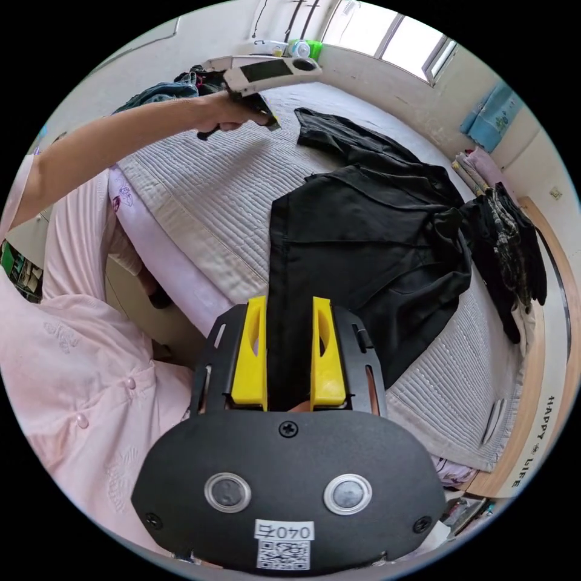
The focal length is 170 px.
Input: Quick one: depth of the grey quilted bed at 200,199 in millimeters? A rough figure will do. Number only.
Output: 259
Input: As seen in the photo, which lies farther from the camera: the point at 258,261 or the point at 393,235?
Output: point at 393,235
Input: camera to the jacket at 369,242 distance pls
[millimeters] A rough figure will do. Number only.
Output: 277
Input: Along the viewing direction, how far away is the point at 401,279 in millimeters? A rough figure will do. Number only.
Output: 266
Input: How far is the point at 343,234 from me, looking through this camera in millimeters? A rough figure will do. Number only.
Output: 271
Input: Tell me how far into the scene the point at 258,203 sits, measured from the camera. [millimeters] A rough figure will do. Number only.
Output: 270
